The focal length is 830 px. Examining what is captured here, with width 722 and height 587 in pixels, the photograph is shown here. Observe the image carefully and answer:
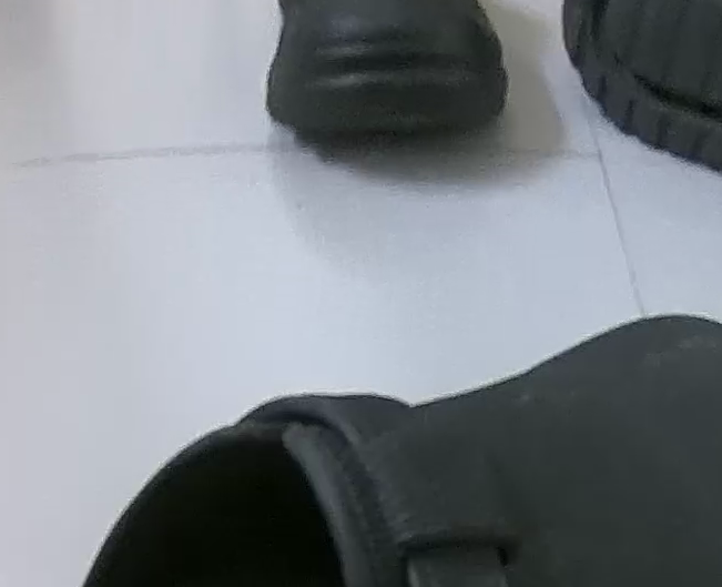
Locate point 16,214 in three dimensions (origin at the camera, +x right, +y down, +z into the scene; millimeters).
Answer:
(-174, -45, 392)

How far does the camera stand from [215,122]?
0.432 metres

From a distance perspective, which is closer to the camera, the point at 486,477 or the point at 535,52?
the point at 486,477

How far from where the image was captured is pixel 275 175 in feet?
1.306

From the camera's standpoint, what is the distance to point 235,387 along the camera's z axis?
0.312 meters

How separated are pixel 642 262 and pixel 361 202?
131 mm

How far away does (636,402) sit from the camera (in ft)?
0.653

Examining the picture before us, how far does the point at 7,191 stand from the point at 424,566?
1.156 feet

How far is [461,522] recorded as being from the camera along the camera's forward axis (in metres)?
0.140

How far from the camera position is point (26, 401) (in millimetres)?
312

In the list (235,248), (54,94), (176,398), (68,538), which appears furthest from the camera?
(54,94)

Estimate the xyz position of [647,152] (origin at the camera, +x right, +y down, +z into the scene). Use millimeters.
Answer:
(146, -77, 407)

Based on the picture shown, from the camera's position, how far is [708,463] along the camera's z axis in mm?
190

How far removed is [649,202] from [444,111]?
0.108m

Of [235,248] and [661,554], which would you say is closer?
[661,554]

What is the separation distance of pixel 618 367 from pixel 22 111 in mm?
389

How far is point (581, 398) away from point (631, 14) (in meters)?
0.262

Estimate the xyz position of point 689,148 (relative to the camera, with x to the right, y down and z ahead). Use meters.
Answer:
(0.163, -0.079, 0.391)

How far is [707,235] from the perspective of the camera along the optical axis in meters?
0.365

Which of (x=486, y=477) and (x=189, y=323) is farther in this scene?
(x=189, y=323)

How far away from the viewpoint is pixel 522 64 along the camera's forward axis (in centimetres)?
46.6

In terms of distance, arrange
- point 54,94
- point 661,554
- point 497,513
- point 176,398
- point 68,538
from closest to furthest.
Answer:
1. point 497,513
2. point 661,554
3. point 68,538
4. point 176,398
5. point 54,94

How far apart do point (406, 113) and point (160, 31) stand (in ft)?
0.748
